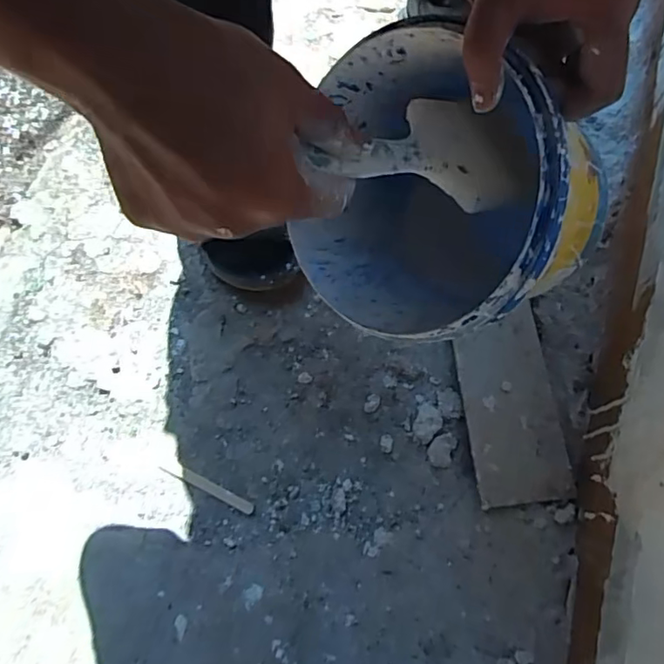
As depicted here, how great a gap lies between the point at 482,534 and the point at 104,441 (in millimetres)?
402

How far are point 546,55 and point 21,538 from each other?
2.029 feet

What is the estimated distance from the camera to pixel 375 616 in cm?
53.1

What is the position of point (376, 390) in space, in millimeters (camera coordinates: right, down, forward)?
(50, 63, 614)

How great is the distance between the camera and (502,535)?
53.8cm

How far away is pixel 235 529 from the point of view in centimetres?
58.3

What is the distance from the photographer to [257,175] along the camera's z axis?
0.644 ft

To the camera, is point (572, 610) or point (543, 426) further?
point (543, 426)

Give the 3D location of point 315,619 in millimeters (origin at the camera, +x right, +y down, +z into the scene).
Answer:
(-14, 266, 540)

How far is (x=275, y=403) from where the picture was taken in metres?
0.618

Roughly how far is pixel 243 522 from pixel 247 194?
18.10 inches

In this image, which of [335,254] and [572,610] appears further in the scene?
[572,610]

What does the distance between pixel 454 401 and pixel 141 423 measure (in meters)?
0.336

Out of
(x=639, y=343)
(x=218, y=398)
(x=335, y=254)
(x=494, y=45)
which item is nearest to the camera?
(x=494, y=45)

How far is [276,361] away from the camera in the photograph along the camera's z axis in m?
0.629

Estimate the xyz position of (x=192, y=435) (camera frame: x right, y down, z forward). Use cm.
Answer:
(-14.6, 10.8, 61.5)

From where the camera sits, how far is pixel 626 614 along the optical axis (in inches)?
15.87

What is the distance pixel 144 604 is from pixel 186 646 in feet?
0.182

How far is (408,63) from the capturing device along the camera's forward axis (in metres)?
0.311

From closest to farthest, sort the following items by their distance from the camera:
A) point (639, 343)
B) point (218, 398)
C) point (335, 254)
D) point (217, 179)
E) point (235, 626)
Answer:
point (217, 179), point (335, 254), point (639, 343), point (235, 626), point (218, 398)

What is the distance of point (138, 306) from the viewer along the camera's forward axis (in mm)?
664

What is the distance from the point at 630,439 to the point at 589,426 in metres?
0.096

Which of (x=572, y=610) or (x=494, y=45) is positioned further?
(x=572, y=610)
